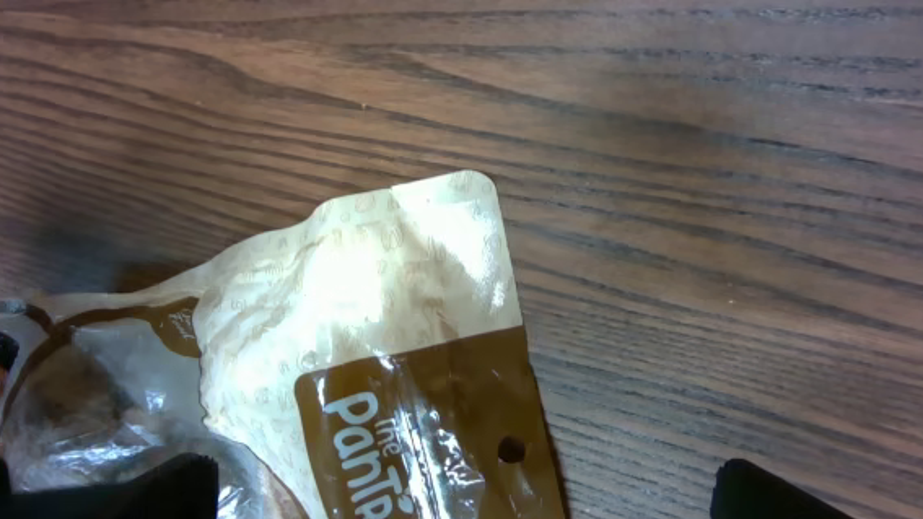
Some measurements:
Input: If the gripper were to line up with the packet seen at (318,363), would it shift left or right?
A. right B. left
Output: B
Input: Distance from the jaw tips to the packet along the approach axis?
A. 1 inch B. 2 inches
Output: B
